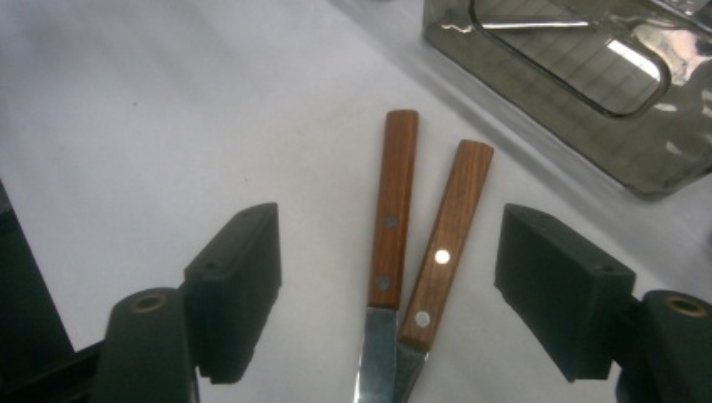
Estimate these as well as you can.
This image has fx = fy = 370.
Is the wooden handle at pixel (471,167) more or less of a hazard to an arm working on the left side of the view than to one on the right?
Less

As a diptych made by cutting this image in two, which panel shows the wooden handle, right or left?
Right

